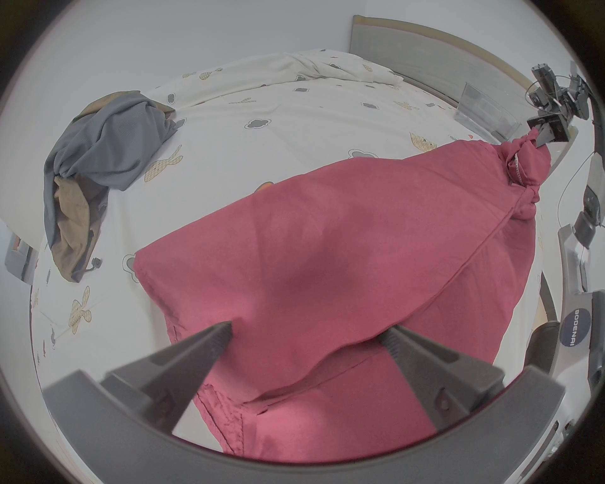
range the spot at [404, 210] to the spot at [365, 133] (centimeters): 17
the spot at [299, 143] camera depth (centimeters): 21
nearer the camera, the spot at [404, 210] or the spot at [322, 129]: spot at [404, 210]
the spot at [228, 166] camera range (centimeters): 18
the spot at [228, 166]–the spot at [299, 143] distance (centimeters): 10
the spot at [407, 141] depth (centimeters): 22
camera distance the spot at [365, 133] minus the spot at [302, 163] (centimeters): 4
